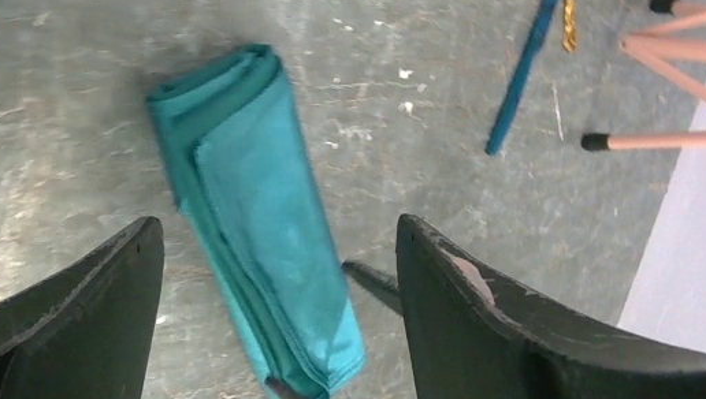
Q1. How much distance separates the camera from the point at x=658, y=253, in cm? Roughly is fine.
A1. roughly 88 centimeters

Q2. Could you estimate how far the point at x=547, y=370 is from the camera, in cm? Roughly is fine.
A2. roughly 7 centimeters

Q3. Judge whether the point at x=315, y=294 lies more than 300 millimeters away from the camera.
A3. yes

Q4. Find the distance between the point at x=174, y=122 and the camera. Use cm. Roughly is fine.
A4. roughly 28 centimeters

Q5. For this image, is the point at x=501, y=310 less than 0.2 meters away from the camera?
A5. yes

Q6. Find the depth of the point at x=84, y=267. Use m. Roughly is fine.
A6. roughly 0.10 meters

